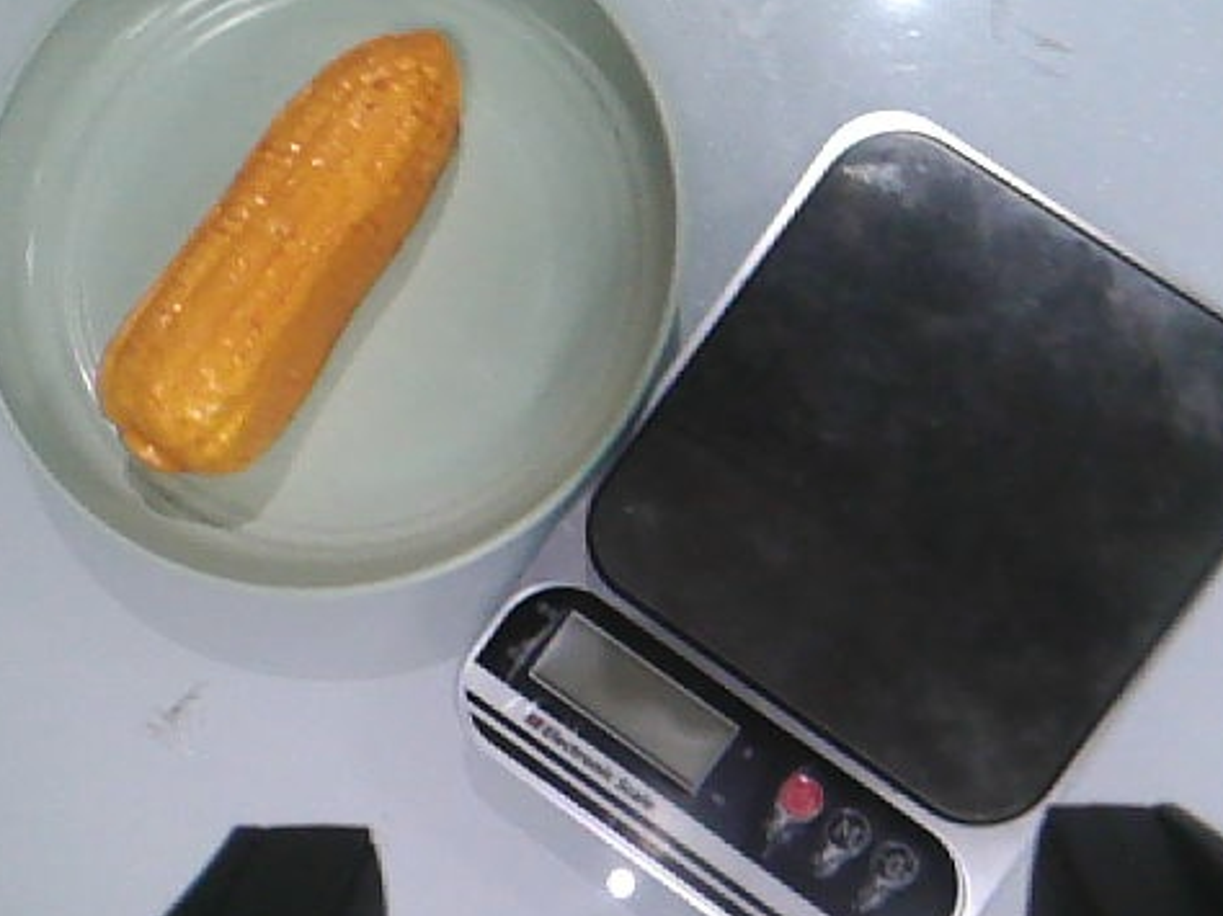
> Sliding the camera sideways to get the corn out of the shot quickest, which way should it move, left or right?
right
> If I poke the corn on its left side, will it slide toward the centre of the photo?
yes
